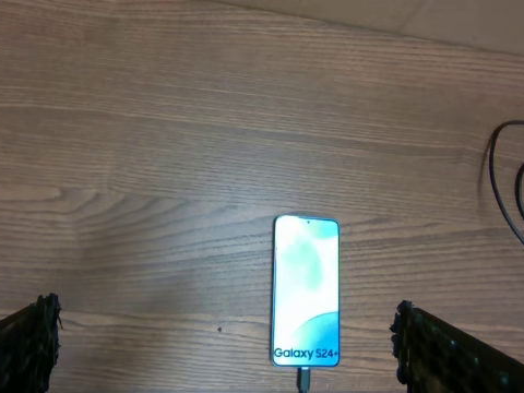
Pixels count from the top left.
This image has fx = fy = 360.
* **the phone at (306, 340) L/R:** right
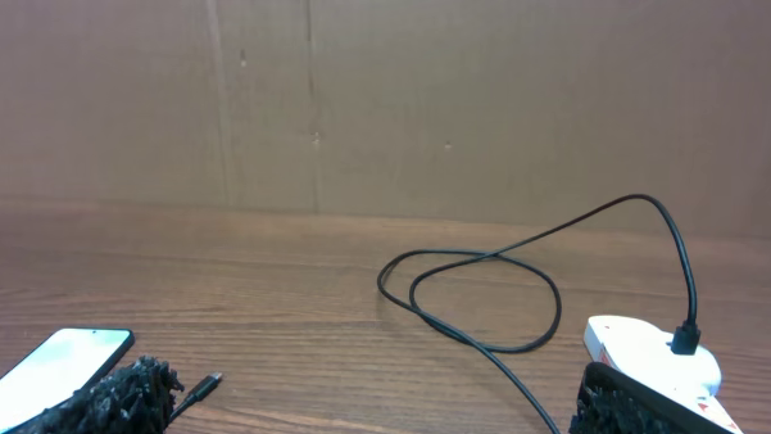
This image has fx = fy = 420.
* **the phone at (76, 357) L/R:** left
